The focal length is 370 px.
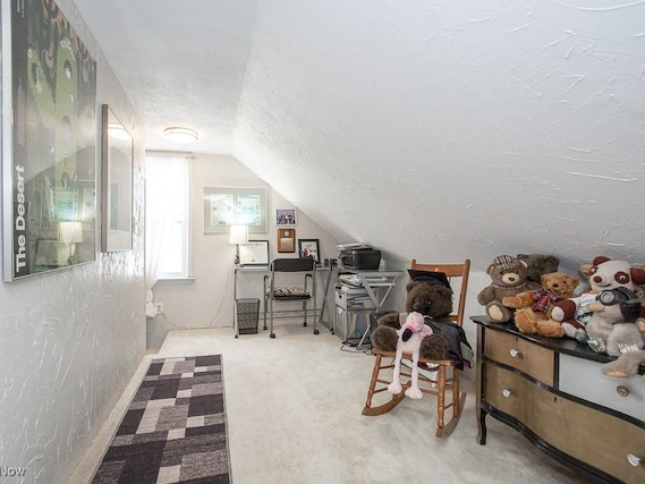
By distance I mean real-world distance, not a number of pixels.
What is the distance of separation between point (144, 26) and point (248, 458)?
2212 mm

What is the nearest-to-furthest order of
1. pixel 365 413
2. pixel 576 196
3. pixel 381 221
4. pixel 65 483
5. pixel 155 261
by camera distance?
pixel 576 196 → pixel 65 483 → pixel 365 413 → pixel 381 221 → pixel 155 261

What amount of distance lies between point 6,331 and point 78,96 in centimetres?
106

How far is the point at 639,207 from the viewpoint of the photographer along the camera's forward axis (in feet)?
3.99

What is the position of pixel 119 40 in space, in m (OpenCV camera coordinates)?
(-1.10, -1.10, 2.01)

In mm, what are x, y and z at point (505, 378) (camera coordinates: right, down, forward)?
(842, 627, 1694)

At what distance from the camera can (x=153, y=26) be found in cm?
188

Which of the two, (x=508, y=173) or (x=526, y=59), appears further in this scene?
(x=508, y=173)

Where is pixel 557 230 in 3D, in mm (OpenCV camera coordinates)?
(1039, -50, 1624)

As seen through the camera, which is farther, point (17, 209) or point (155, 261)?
point (155, 261)

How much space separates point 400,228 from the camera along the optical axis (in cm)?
280

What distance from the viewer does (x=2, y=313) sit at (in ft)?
3.65

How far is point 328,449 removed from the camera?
1845 mm

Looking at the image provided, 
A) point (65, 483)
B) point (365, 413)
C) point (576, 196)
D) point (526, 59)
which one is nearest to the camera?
point (526, 59)

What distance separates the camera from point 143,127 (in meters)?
3.41

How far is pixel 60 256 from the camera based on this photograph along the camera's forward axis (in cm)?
148

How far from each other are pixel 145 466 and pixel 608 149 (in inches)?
88.1

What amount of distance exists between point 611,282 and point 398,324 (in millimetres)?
1237

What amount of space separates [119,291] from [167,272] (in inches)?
79.4

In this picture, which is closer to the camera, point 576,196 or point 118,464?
point 576,196

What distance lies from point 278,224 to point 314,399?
2.72 metres

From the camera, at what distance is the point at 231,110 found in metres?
3.09

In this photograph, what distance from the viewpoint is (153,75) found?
8.03ft
